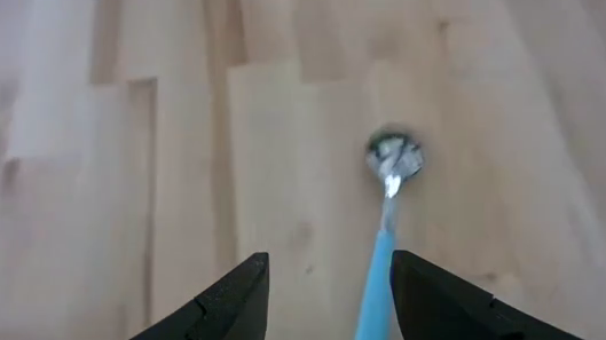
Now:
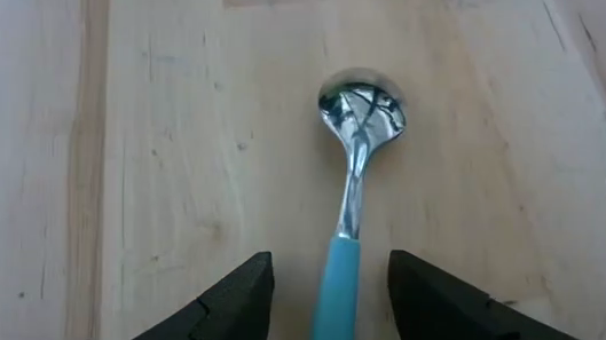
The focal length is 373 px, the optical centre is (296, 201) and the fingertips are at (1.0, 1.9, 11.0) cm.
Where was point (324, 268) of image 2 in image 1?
[371, 255]
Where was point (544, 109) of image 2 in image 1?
[521, 146]
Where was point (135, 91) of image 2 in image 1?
[248, 140]
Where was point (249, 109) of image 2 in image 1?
[319, 151]
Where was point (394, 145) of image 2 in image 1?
[416, 175]
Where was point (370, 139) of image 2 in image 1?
[402, 171]
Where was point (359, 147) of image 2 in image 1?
[395, 176]
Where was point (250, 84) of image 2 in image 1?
[319, 134]
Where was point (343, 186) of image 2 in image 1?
[382, 202]
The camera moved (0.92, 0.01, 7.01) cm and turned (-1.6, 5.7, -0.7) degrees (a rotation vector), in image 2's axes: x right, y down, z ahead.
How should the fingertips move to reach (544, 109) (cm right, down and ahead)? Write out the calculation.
In image 1: (521, 146)
Lens distortion: small
Without the rotation = (521, 146) rotated by (1.6, -5.7, 0.7) degrees = (475, 141)
Disparity in x = 475 - 544 = -69 px
Pixels from centre = 475 - 296 = 179 px
Depth = (focal length * move right - pixels from centre * move ahead) / disparity = (373 * 0.92 - 179 * 7.01) / (-69) = (343.16 - 1254.79) / (-69) = -911.63 / (-69) = 13.2 cm
Right of the camera = (x - centre x) * depth / focal length = (544 - 296) * 13.2 / 373 = 8.8 cm
Down from the camera = (y - centre y) * depth / focal length = (109 - 201) * 13.2 / 373 = -3.3 cm
From the fingertips = (right, down, depth) - fingertips = (8.8, -3.3, 13.2) - (1.0, 1.9, 11.0) = (7.8, -5.2, 2.2) cm
Is that point where the fingertips would close? no
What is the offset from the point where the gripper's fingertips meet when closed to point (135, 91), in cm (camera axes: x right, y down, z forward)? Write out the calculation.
In image 1: (248, 140)
Lens distortion: small
Without the rotation = (248, 140) rotated by (1.6, -5.7, 0.7) degrees = (210, 127)
Disparity in x = 210 - 135 = 75 px
Pixels from centre = 210 - 296 = -86 px
Depth = (focal length * move right - pixels from centre * move ahead) / disparity = (373 * 0.92 - (-86) * 7.01) / 75 = (343.16 - (-602.86)) / 75 = 946.02 / 75 = 12.6 cm
Right of the camera = (x - centre x) * depth / focal length = (135 - 296) * 12.6 / 373 = -5.4 cm
Down from the camera = (y - centre y) * depth / focal length = (91 - 201) * 12.6 / 373 = -3.7 cm
From the fingertips = (right, down, depth) - fingertips = (-5.4, -3.7, 12.6) - (1.0, 1.9, 11.0) = (-6.4, -5.6, 1.6) cm
Is that point where the fingertips would close? no
